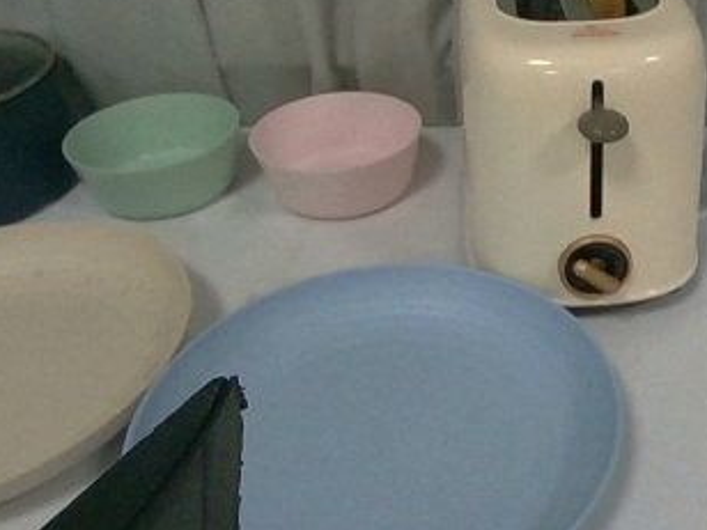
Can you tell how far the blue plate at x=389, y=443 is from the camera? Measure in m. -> 0.443
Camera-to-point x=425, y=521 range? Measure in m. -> 0.405
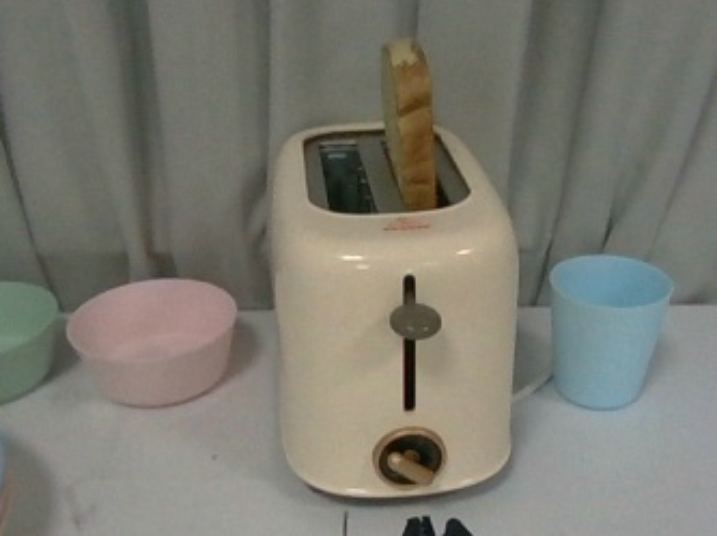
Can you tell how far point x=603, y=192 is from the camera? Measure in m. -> 0.628
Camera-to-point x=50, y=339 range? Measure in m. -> 0.589
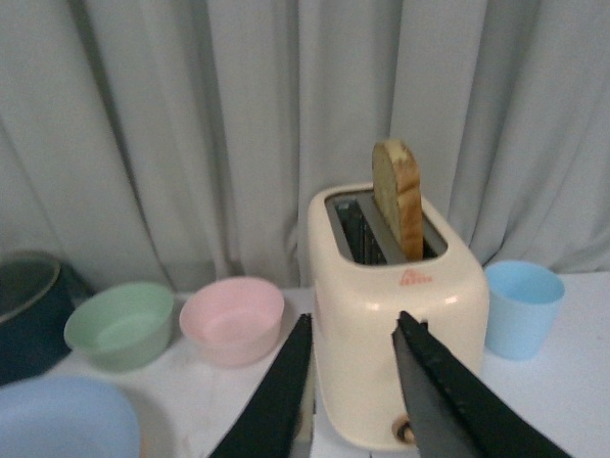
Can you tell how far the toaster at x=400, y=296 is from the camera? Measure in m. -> 0.278
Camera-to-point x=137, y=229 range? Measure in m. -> 0.485
